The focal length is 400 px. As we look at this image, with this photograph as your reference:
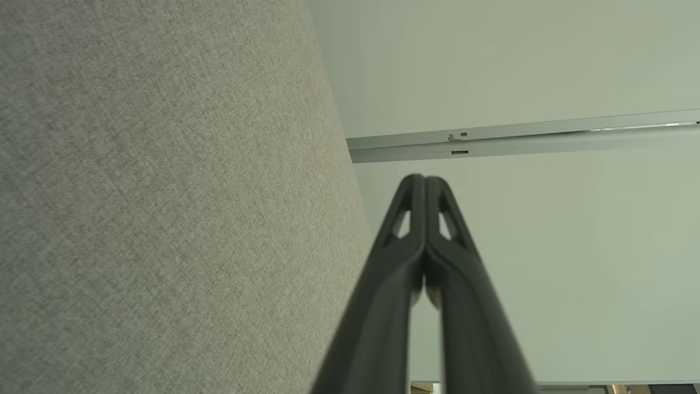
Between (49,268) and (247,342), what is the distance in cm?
12.4

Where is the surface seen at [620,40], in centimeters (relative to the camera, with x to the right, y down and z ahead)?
(43.1, -25.0, 56.4)

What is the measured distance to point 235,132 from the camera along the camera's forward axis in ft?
0.780

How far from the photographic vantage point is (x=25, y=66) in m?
0.135

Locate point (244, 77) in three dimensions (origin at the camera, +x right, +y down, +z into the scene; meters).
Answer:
(-0.064, -0.073, 0.248)

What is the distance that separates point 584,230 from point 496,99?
0.368 metres

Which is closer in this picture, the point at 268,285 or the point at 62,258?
the point at 62,258

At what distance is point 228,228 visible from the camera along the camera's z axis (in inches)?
9.05

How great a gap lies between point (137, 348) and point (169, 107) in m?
0.103

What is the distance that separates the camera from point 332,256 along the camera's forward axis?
1.203 ft

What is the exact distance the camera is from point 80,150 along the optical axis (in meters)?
0.153

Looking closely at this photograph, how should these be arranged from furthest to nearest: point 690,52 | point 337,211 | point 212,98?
point 690,52, point 337,211, point 212,98

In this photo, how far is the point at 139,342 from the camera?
0.176 m

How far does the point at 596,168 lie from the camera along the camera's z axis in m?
0.711

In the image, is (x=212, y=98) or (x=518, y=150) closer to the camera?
(x=212, y=98)

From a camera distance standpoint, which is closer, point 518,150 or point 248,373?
point 248,373

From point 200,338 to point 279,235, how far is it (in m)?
0.087

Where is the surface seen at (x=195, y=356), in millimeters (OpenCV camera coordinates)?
(-73, 76, 206)

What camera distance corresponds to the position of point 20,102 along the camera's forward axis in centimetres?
13.4

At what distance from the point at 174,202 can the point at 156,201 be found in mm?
10

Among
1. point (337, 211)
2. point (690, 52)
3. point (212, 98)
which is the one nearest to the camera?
point (212, 98)

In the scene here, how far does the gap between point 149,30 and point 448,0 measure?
1.738 feet

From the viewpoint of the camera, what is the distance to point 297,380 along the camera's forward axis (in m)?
0.297
